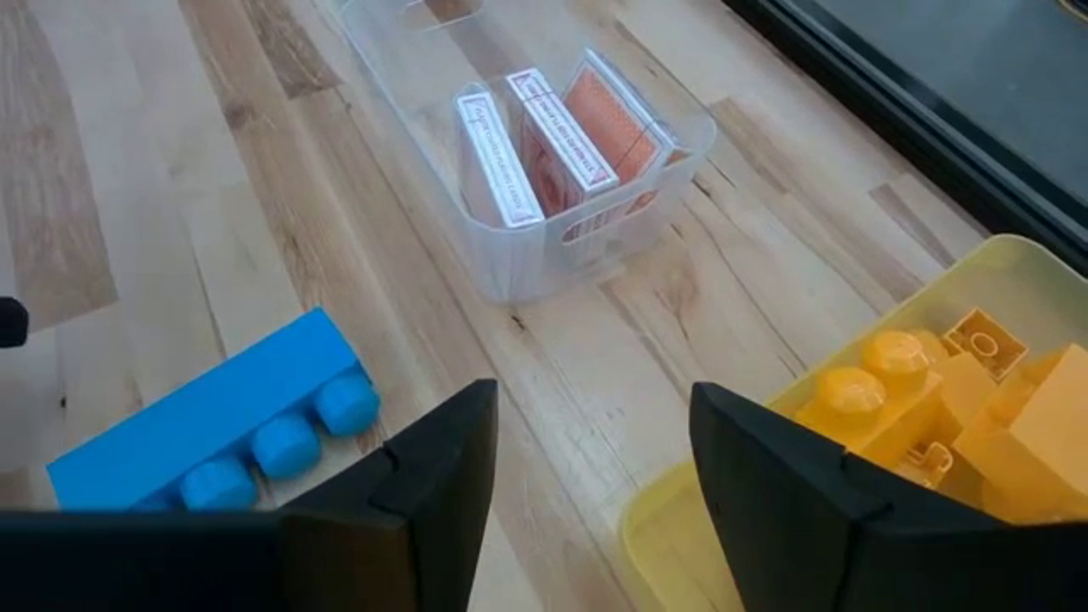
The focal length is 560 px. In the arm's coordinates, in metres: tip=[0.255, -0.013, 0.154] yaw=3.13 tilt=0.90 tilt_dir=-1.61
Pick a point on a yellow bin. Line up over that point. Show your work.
Yellow bin: at (1010, 279)
Where the gripper would land: (556, 543)
Gap right in the image ~ 0.228 m
Gap up in the image ~ 0.117 m
Image right, in the arm's axes = (cos(yaw), sin(yaw)) = (cos(3.13), sin(3.13)) = (-1.000, 0.012)
Image up, in the arm's axes = (-sin(yaw), cos(yaw)) = (-0.012, -1.000)
Move = gap right * image right + gap up * image up = 0.228 * (-1.000, 0.012) + 0.117 * (-0.012, -1.000) = (-0.229, -0.114) m
Goal = tip + move = (0.255, -0.013) + (-0.229, -0.114) = (0.026, -0.127) m
Length of the move = sqrt((-0.229)**2 + (-0.114)**2) = 0.256 m
Lined up before moving (within 0.02 m)? 0.256 >= 0.02, so no
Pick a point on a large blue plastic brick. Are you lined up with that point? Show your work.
Large blue plastic brick: at (172, 459)
Where the gripper would land: (556, 543)
Gap right in the image ~ -0.167 m
Gap up in the image ~ 0.027 m
Image right, in the arm's axes = (cos(yaw), sin(yaw)) = (cos(3.13), sin(3.13)) = (-1.000, 0.012)
Image up, in the arm's axes = (-sin(yaw), cos(yaw)) = (-0.012, -1.000)
Move = gap right * image right + gap up * image up = -0.167 * (-1.000, 0.012) + 0.027 * (-0.012, -1.000) = (0.167, -0.029) m
Goal = tip + move = (0.255, -0.013) + (0.167, -0.029) = (0.422, -0.042) m
Length of the move = sqrt(0.167**2 + (-0.029)**2) = 0.169 m
Lined up (within 0.02 m)? 0.169 >= 0.02, so no
